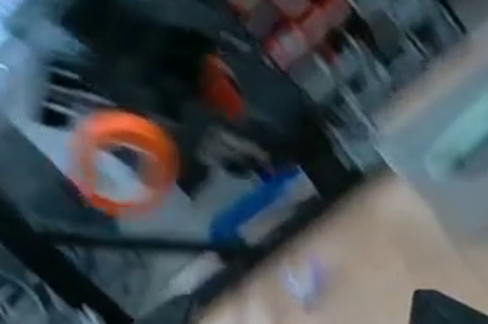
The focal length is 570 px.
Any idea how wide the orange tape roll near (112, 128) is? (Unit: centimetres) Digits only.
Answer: 6.4
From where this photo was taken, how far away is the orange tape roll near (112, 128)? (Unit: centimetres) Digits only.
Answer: 35.2
